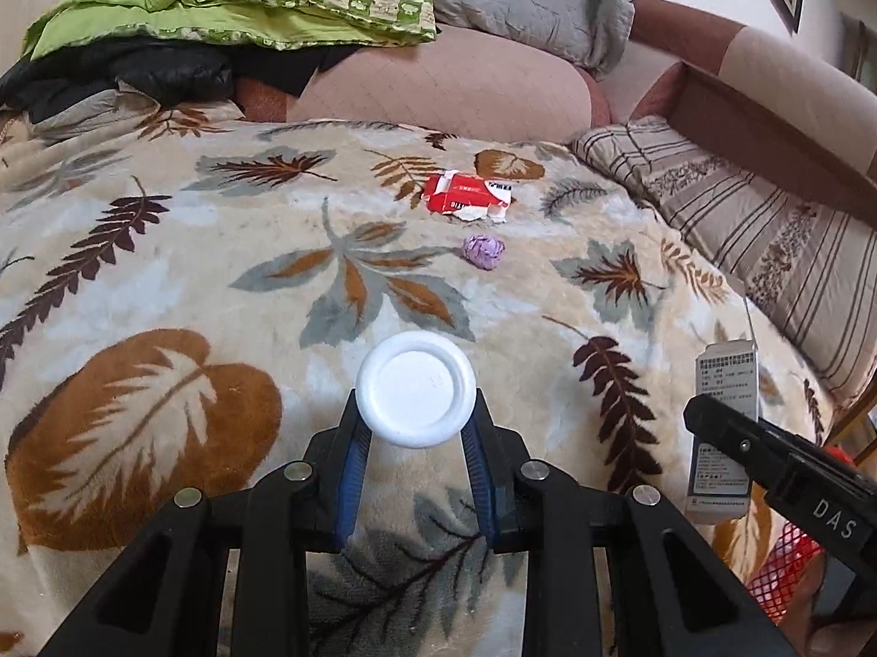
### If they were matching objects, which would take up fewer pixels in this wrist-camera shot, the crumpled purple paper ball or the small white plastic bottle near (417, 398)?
the crumpled purple paper ball

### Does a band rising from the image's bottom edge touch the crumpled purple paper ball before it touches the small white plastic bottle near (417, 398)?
no

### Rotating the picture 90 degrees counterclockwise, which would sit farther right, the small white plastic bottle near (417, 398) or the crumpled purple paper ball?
the small white plastic bottle

